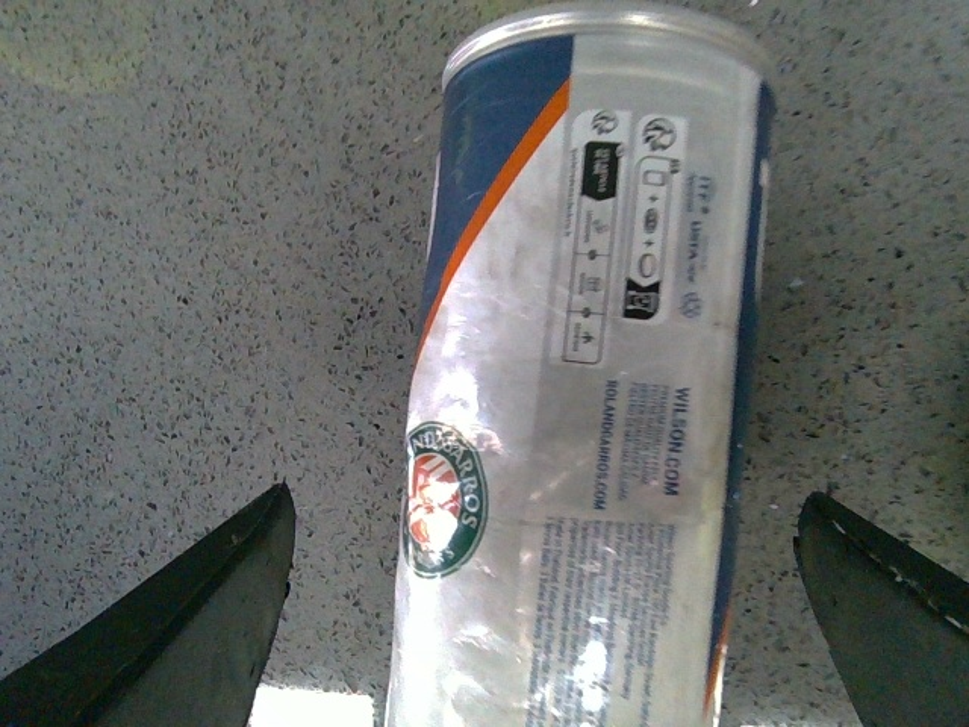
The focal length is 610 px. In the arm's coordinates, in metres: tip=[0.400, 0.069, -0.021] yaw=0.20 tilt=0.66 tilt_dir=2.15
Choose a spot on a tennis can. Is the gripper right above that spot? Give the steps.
Tennis can: at (606, 380)
Where the gripper would land: (532, 505)
Error right in the picture ≈ 0.012 m
Error up in the picture ≈ 0.021 m
Picture right, in the arm's axes = (cos(yaw), sin(yaw)) = (cos(0.20), sin(0.20)) = (0.980, 0.199)
Picture up, in the arm's axes = (-sin(yaw), cos(yaw)) = (-0.199, 0.980)
Move = error right × picture right + error up × picture up = 0.012 × (0.980, 0.199) + 0.021 × (-0.199, 0.980) = (0.008, 0.023) m
Goal = tip + move = (0.400, 0.069) + (0.008, 0.023) = (0.408, 0.092) m
Distance to move = √(0.008² + 0.023²) = 0.024 m
Lined up (within 0.02 m)? 0.024 ≥ 0.02, so no
